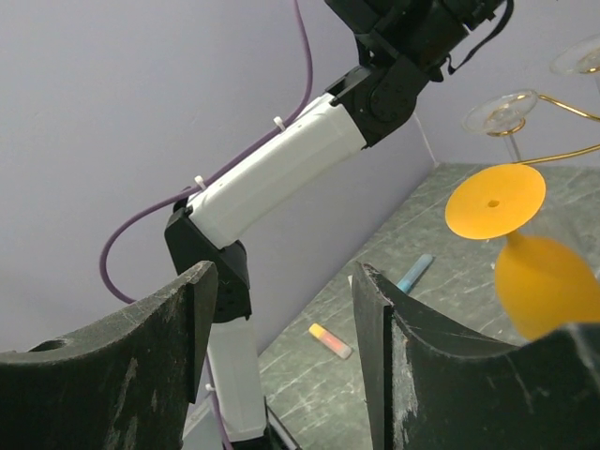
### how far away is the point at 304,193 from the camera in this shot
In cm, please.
89.6cm

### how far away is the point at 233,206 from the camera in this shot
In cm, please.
39.5cm

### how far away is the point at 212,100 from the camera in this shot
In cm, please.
77.1cm

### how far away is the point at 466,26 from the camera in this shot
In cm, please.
35.7cm

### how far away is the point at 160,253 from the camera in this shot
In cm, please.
76.3cm

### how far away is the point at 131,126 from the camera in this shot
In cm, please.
71.1cm

